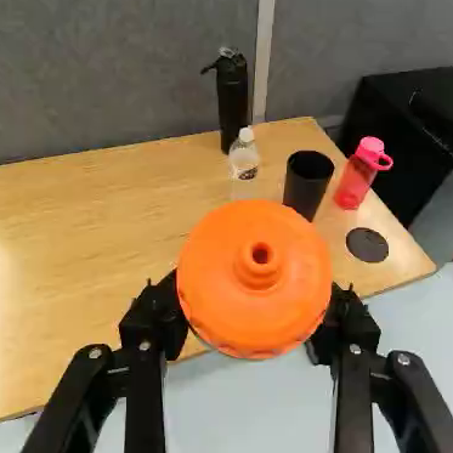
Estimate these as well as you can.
The round orange cap at (253, 273) is roughly 6.3 cm across.
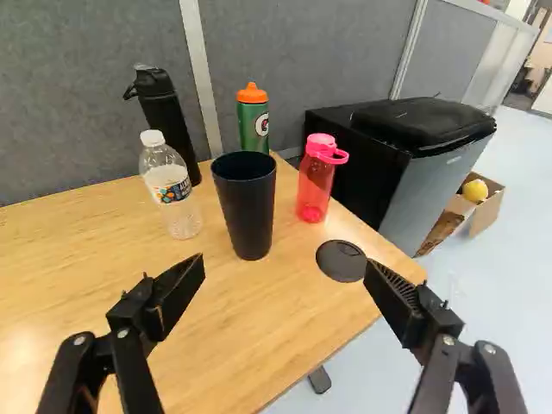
The black cup at (244, 174) is roughly 7.3 cm across.
